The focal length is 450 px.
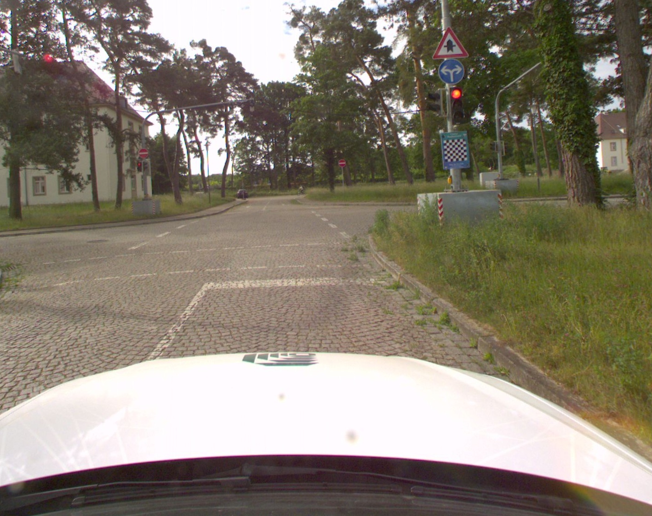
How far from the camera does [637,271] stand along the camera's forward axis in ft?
18.5

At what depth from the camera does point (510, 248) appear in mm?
6936

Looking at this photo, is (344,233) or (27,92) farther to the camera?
(27,92)

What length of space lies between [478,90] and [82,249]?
36800 mm

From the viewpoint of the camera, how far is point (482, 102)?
39649mm

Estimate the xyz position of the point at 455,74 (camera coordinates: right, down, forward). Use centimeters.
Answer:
(297, -421, 1033)

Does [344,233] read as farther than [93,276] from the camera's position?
Yes

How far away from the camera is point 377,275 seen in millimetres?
7807

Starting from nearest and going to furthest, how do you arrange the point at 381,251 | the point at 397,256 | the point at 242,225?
the point at 397,256 < the point at 381,251 < the point at 242,225

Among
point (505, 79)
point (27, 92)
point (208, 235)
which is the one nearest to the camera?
point (208, 235)

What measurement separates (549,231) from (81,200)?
50.8m

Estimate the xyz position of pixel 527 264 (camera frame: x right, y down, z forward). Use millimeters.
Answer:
(2578, 30, 6292)

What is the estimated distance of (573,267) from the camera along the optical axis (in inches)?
244

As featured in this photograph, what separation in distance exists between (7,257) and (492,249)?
43.2ft

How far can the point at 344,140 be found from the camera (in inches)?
1465

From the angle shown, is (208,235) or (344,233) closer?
(344,233)

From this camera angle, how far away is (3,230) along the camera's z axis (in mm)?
20485

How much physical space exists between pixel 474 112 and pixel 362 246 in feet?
123

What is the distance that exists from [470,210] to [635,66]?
5.18 meters

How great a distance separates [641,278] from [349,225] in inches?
444

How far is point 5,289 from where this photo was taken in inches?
321

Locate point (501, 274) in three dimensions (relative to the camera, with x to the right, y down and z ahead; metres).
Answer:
(2.03, 0.15, 5.70)

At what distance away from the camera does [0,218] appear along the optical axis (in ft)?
83.6
